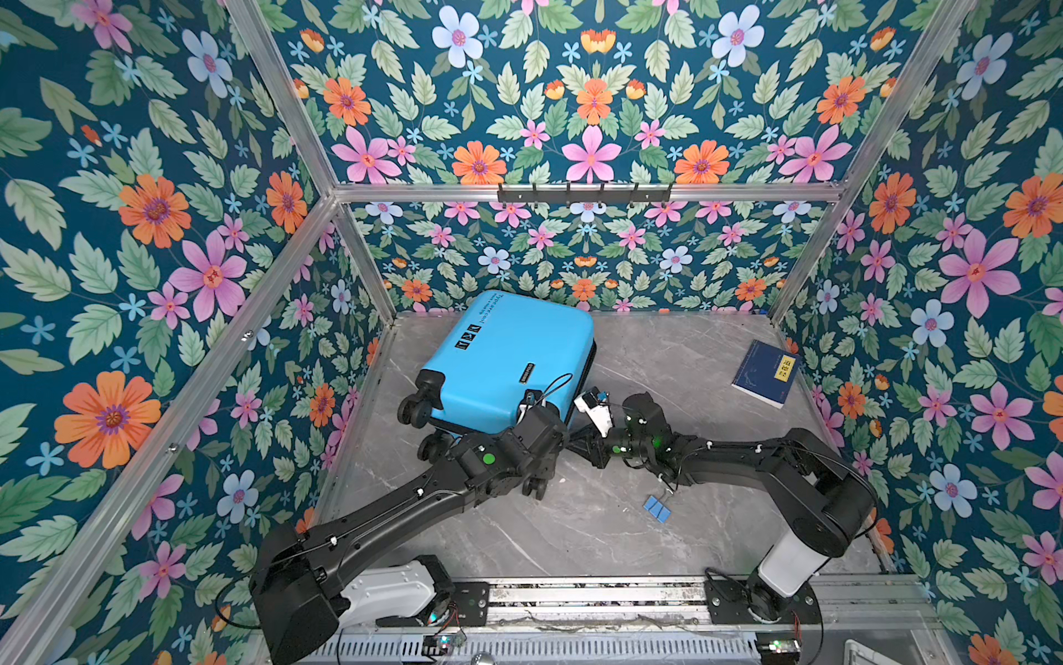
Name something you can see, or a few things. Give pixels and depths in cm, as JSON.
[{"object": "blue binder clip", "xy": [651, 505], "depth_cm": 85.4}]
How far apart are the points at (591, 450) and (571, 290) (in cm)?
55.3
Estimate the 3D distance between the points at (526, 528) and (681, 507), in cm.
33.2
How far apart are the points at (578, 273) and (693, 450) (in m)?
0.644
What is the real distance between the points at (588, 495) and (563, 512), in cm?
6.5
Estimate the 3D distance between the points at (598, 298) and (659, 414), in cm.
58.5
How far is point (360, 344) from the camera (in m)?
1.139
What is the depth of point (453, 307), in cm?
124.0
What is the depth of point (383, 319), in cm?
124.0
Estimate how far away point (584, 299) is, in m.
1.221
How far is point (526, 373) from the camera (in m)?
0.815
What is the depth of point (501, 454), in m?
0.549
